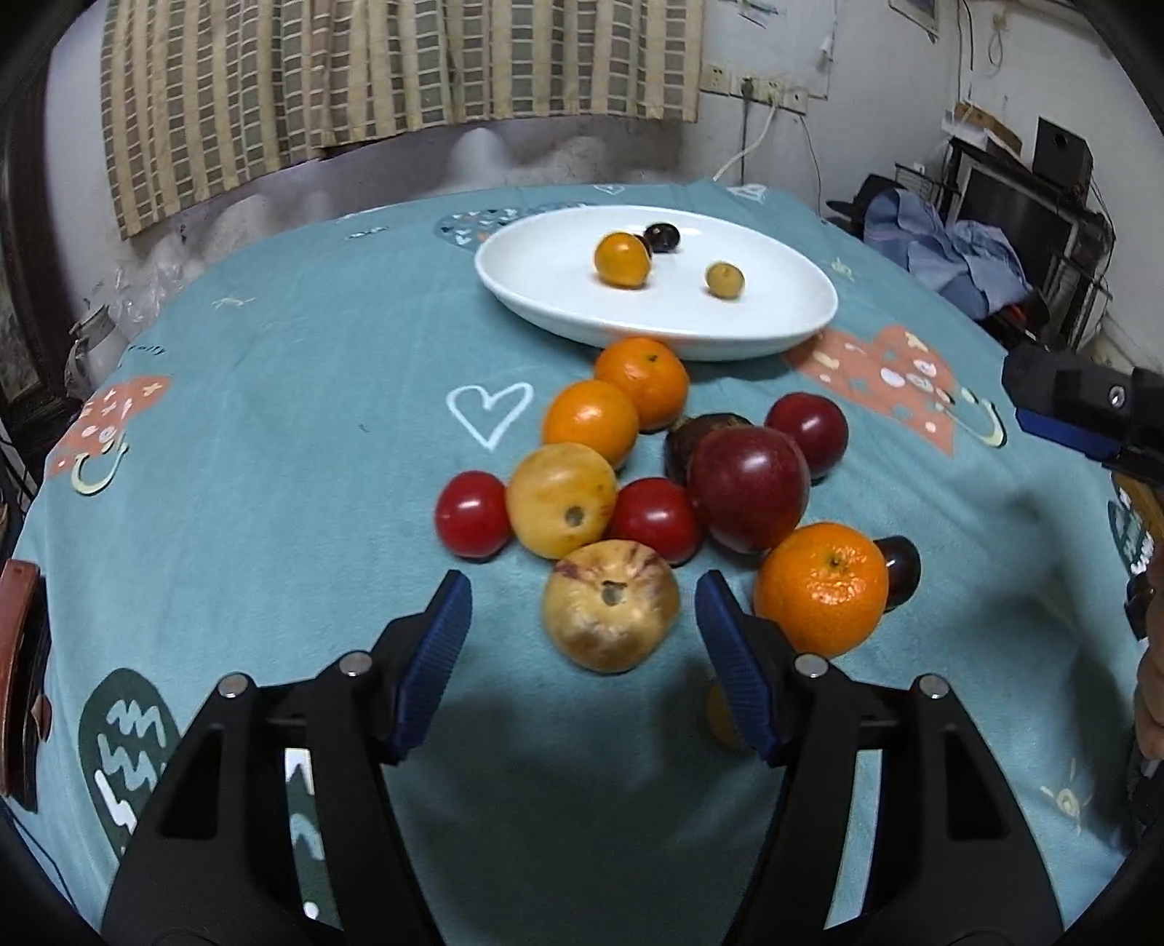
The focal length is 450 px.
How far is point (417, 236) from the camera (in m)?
0.396
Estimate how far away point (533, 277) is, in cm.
30.7
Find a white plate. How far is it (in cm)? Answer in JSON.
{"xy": [535, 264], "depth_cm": 32.0}
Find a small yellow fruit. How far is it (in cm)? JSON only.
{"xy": [725, 280], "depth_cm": 28.8}
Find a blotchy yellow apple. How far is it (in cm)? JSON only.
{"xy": [612, 596], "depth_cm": 12.3}
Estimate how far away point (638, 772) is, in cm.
10.6
